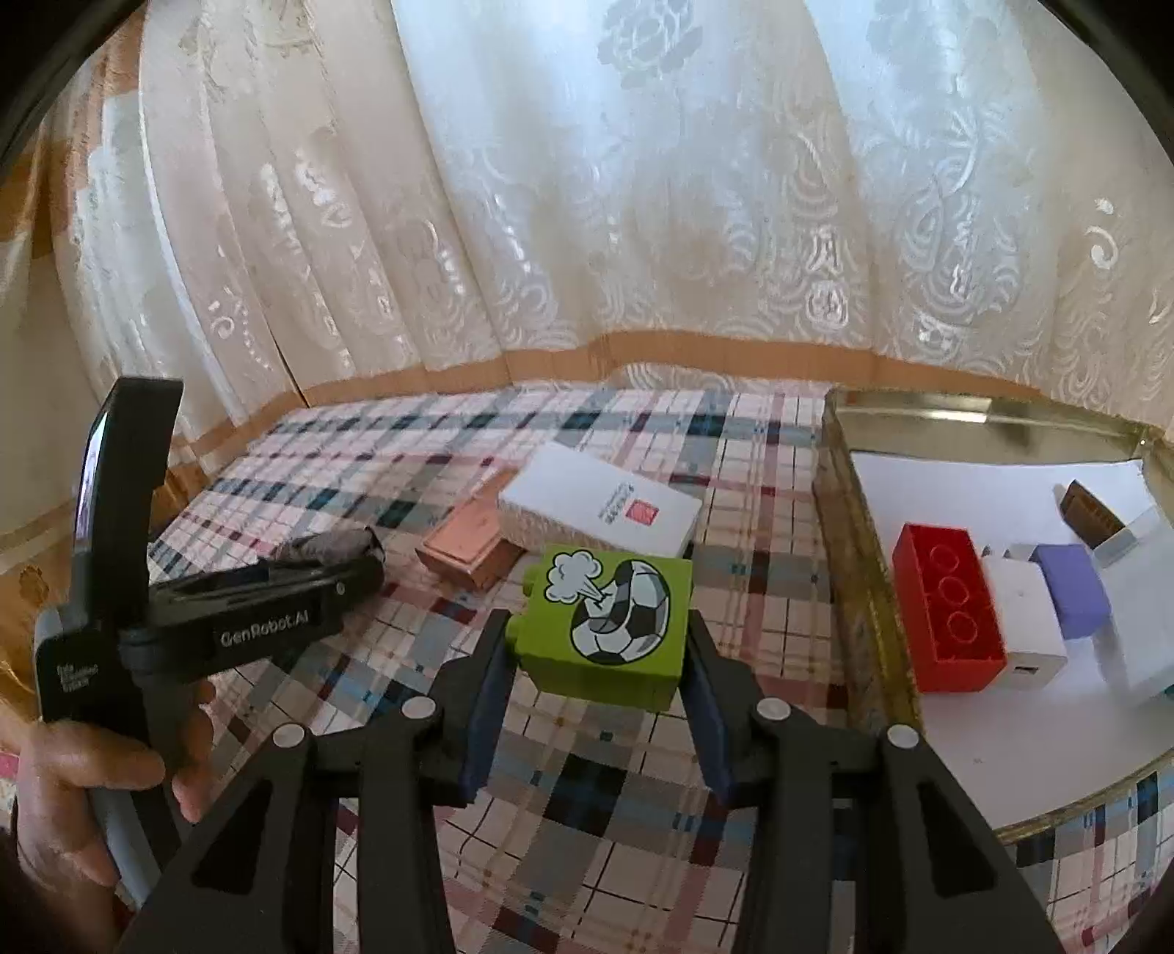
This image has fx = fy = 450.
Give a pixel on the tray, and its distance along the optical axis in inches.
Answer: <865, 588>, 4.6 in
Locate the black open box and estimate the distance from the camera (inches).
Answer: Can't see any black open box.
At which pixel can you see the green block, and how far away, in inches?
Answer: <608, 613>, 4.0 in
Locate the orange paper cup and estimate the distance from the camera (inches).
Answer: Not in the image.
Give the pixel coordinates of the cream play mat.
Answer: No cream play mat in this image.
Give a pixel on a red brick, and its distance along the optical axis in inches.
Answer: <946, 617>, 4.4 in
